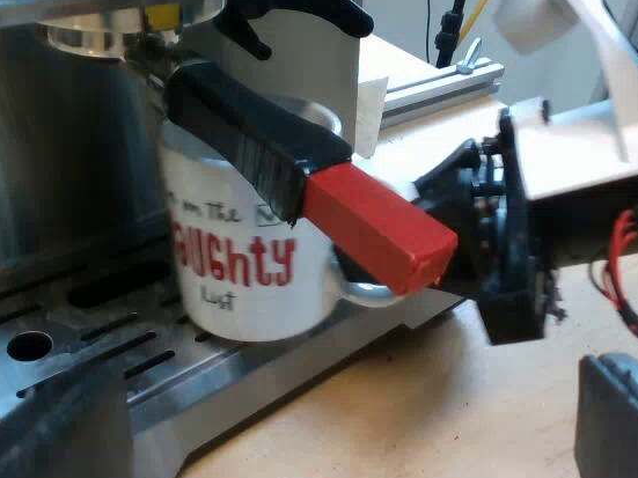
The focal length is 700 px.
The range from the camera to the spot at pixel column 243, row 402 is 0.345 m.
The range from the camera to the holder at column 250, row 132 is 0.226 m.
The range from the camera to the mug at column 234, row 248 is 0.298 m.
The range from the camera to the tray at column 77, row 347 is 0.330 m.
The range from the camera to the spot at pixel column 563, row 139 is 0.265 m.
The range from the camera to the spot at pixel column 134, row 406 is 0.308 m.
